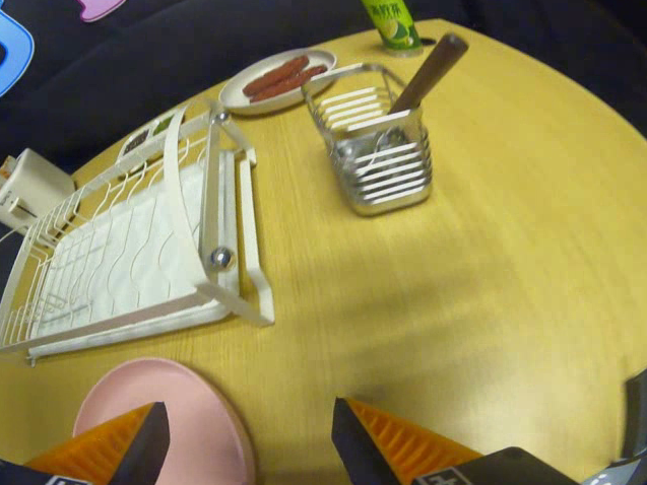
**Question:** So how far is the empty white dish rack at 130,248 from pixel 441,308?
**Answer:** About 14.8 inches

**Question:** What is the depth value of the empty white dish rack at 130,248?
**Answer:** About 15.1 inches

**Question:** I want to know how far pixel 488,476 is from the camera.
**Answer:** About 2.4 inches

